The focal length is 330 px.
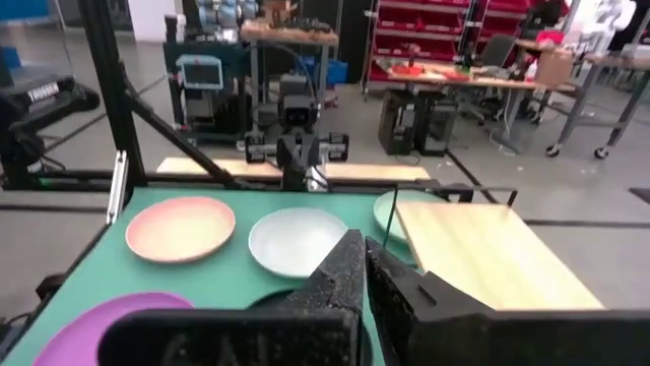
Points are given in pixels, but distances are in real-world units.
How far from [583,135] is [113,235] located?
199.99 inches

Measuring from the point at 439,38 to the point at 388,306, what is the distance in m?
4.94

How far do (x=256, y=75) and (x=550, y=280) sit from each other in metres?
2.77

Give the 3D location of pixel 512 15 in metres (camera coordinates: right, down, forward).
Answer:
(2.426, -2.204, 4.250)

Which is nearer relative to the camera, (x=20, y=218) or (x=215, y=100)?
(x=20, y=218)

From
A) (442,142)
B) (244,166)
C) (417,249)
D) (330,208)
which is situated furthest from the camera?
(442,142)

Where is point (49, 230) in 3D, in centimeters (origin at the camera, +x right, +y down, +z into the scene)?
(-158.8, 26.1, 186.2)

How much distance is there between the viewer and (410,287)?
0.220 feet

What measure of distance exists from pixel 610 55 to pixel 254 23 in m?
3.22

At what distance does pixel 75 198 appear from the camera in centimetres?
212.1

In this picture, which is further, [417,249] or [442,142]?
[442,142]

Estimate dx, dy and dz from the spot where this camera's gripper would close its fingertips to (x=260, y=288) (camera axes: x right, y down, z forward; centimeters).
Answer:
(-12.0, 15.4, 43.7)

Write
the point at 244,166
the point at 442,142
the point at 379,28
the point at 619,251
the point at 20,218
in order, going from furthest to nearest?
the point at 379,28 > the point at 442,142 > the point at 619,251 > the point at 20,218 > the point at 244,166

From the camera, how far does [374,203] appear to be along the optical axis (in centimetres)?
78.4

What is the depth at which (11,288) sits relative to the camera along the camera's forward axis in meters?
1.51

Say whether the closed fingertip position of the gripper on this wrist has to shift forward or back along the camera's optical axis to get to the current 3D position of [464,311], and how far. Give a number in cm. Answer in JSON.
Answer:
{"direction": "back", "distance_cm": 5.3}

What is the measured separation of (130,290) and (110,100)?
377 mm

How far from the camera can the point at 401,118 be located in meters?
3.11

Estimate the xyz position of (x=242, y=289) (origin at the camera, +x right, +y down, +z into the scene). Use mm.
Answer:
(-139, 172, 541)

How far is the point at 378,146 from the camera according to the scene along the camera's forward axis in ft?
10.95

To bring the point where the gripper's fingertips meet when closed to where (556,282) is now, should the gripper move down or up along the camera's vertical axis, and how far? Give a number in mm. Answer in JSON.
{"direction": "down", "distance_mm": 104}

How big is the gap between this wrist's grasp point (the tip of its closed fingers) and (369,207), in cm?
66.8

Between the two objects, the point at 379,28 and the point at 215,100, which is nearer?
the point at 215,100

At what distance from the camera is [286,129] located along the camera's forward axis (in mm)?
589

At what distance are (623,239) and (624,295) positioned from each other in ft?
2.22

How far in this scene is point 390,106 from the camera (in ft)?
10.68

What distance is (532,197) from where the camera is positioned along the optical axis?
2690mm
